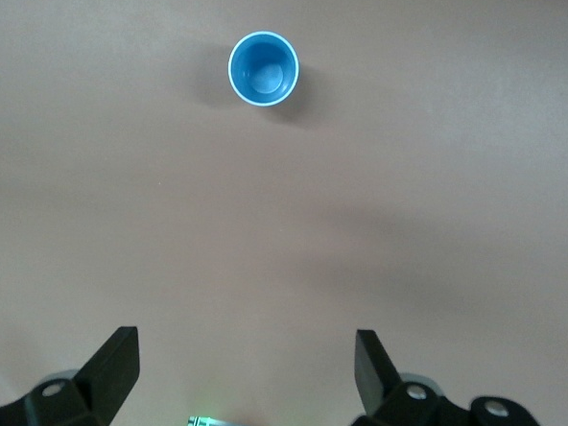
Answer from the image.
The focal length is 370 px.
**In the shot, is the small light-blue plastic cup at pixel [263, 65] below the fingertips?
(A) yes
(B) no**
B

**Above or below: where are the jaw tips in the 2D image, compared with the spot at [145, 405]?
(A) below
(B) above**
B

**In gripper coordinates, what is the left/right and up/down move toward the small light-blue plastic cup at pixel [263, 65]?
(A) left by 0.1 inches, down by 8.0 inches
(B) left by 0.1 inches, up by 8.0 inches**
B

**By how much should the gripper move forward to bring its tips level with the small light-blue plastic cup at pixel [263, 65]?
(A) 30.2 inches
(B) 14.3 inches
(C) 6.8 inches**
B

